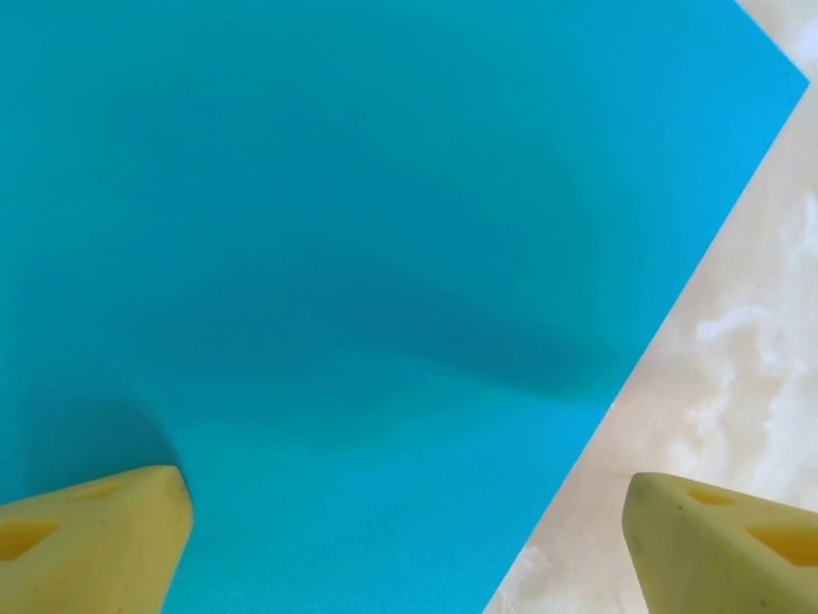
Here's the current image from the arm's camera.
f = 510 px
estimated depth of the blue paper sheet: 0.095 m
